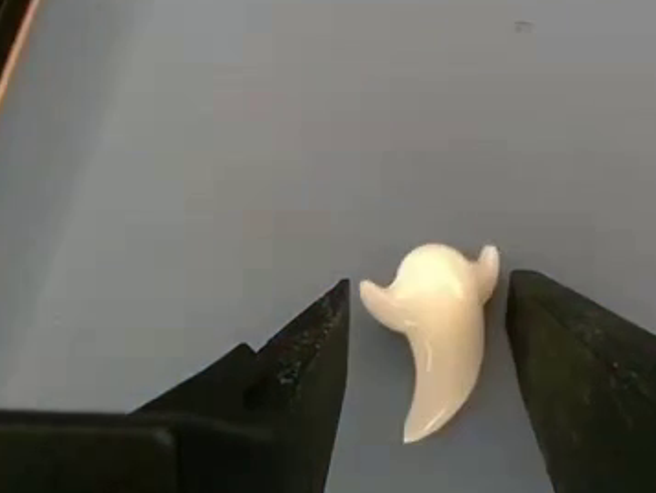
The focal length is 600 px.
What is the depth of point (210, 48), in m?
0.12
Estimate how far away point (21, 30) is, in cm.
13.0
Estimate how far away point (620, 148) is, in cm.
11.1
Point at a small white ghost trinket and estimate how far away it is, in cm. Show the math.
Position in the image: (438, 324)
Edge pixels: (421, 247), (468, 400)
Size in the image = sqrt((468 - 421)**2 + (400 - 247)**2) = 160 px
Actual size ~ 2.7 cm
Distance = focal length * actual size / size in the image = 600 * 2.7 / 160 = 10.1 cm
